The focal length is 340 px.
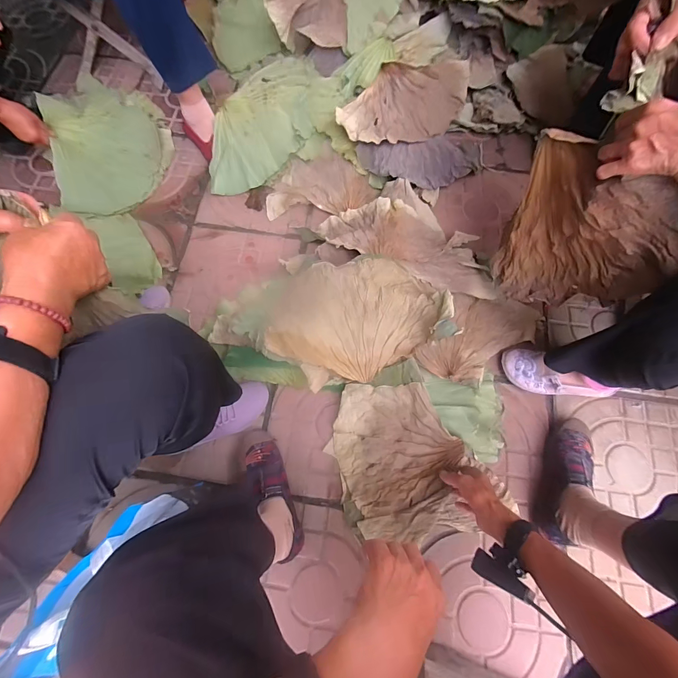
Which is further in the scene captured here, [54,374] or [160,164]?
[160,164]

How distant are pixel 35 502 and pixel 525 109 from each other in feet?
4.313

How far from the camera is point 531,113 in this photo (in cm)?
97.2

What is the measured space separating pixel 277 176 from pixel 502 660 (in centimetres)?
113.9

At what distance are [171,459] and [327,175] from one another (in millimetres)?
783

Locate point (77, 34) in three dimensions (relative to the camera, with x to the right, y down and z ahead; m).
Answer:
(-0.856, -0.998, 1.105)

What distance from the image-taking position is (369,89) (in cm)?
92.4

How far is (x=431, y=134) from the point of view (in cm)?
90.5

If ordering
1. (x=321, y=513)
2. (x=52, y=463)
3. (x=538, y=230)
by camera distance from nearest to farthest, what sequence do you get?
(x=52, y=463) → (x=538, y=230) → (x=321, y=513)

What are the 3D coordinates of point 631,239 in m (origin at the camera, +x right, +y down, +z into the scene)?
(0.392, -0.133, 0.452)

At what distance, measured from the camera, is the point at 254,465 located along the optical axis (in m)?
0.662

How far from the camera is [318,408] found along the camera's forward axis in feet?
2.397

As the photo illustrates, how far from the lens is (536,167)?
555mm

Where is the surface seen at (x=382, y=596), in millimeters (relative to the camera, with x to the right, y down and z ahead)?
(36, 218, 283)

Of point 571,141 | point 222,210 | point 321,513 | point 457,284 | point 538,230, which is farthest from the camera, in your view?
point 222,210

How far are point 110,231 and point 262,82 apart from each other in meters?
0.585

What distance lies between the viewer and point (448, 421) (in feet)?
2.274

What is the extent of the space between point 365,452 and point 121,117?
42.18 inches

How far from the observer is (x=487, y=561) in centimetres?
42.8

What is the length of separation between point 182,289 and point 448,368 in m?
0.652

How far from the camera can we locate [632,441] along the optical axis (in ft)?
2.333

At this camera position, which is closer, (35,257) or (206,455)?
(35,257)

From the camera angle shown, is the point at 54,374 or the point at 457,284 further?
the point at 457,284
